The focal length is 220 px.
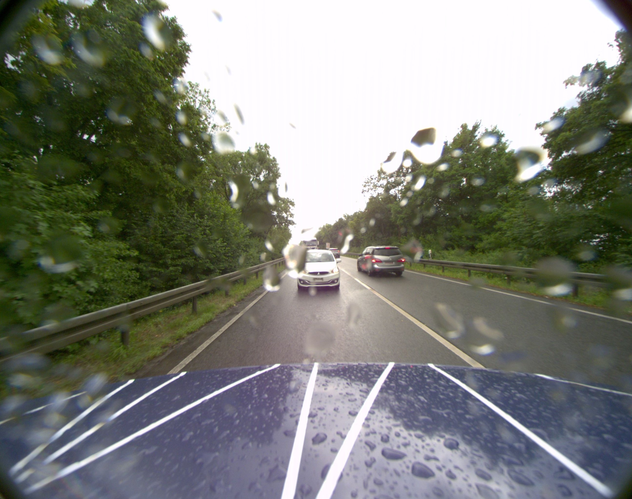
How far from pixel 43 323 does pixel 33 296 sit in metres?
0.49

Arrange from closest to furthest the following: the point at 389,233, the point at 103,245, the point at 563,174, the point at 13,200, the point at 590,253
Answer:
the point at 13,200 < the point at 103,245 < the point at 590,253 < the point at 563,174 < the point at 389,233

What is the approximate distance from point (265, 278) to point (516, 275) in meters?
10.7

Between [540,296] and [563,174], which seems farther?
[563,174]

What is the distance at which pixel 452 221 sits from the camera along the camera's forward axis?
17509mm

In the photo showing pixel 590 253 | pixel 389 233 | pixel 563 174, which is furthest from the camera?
pixel 389 233

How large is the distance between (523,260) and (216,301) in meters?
12.8

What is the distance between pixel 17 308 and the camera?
2978mm

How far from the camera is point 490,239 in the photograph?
13.4m

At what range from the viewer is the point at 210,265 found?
8.65 metres

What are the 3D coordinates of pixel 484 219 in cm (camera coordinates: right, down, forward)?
(1140, -220, 1512)

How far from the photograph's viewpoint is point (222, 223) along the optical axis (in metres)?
10.1

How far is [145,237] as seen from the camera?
7.16 meters

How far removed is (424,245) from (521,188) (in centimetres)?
756

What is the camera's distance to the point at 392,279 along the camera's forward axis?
1116cm

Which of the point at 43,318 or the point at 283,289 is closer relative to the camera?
the point at 43,318

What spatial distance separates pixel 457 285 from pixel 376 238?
79.7 feet

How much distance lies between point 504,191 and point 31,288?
808 inches

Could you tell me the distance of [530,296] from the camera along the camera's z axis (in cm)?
669

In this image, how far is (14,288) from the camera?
3.67 meters

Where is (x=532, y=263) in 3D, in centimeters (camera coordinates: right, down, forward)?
(947, 52, 979)

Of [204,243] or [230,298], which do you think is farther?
[204,243]

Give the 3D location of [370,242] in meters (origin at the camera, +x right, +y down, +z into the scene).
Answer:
(9.24, -1.74, 38.94)
